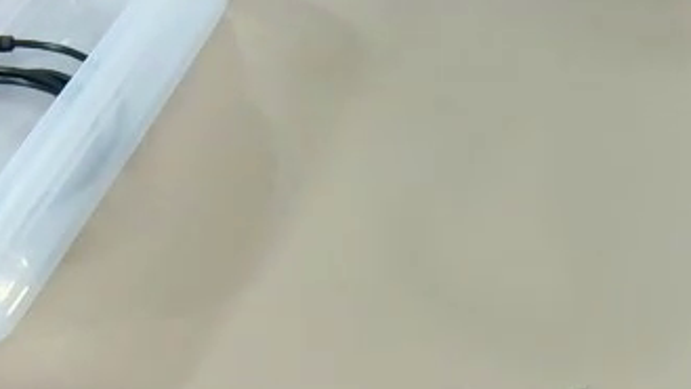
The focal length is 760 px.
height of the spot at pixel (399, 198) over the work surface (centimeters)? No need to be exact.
0
